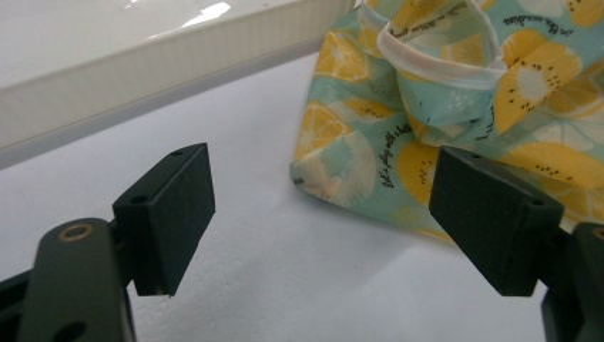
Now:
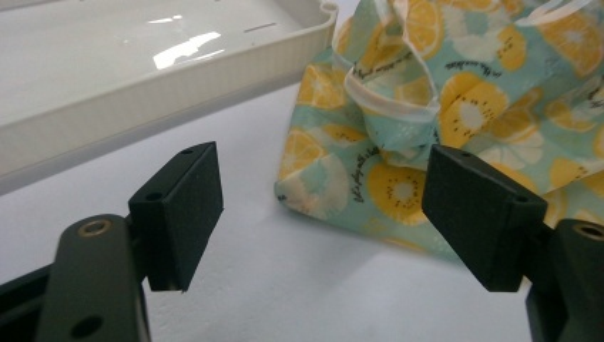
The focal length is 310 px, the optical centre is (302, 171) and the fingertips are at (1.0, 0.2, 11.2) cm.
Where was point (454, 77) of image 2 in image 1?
[513, 35]
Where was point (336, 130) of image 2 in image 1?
[361, 105]
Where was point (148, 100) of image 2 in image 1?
[149, 69]
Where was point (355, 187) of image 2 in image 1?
[383, 170]
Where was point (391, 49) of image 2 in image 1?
[430, 3]
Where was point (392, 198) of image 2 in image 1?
[426, 184]
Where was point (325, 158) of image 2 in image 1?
[349, 136]
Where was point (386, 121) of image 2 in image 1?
[435, 89]
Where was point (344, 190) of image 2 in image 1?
[370, 173]
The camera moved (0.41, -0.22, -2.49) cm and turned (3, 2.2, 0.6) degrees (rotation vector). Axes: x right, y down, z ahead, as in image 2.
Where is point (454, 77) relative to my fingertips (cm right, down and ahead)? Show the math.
Match in image 1: (513, 35)
Lens distortion: small
Corrected for the turn = (513, 35) rotated by (-3, -2.2, -0.6) degrees = (491, 55)
Disparity in x = 491 - 454 = 37 px
Pixels from centre = 491 - 302 = 189 px
Depth = (focal length * move right - pixels from centre * move ahead) / disparity = (310 * 0.41 - 189 * (-2.49)) / 37 = (127.1 - (-470.61)) / 37 = 597.71 / 37 = 16.2 cm
Right of the camera = (x - centre x) * depth / focal length = (454 - 302) * 16.2 / 310 = 7.9 cm
Down from the camera = (y - centre y) * depth / focal length = (77 - 171) * 16.2 / 310 = -4.9 cm
From the fingertips = (right, down, depth) - fingertips = (7.9, -4.9, 16.2) - (1.0, 0.2, 11.2) = (6.9, -5.1, 5.0) cm
Is that point where the fingertips would close? no
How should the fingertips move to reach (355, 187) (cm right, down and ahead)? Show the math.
Match in image 1: (383, 170)
Lens distortion: small
Corrected for the turn = (383, 170) rotated by (-3, -2.2, -0.6) degrees = (371, 185)
Disparity in x = 371 - 355 = 16 px
Pixels from centre = 371 - 302 = 69 px
Depth = (focal length * move right - pixels from centre * move ahead) / disparity = (310 * 0.41 - 69 * (-2.49)) / 16 = (127.1 - (-171.81)) / 16 = 298.91 / 16 = 18.7 cm
Right of the camera = (x - centre x) * depth / focal length = (355 - 302) * 18.7 / 310 = 3.2 cm
Down from the camera = (y - centre y) * depth / focal length = (187 - 171) * 18.7 / 310 = 1.0 cm
From the fingertips = (right, down, depth) - fingertips = (3.2, 1.0, 18.7) - (1.0, 0.2, 11.2) = (2.2, 0.8, 7.5) cm
Is that point where the fingertips would close? no
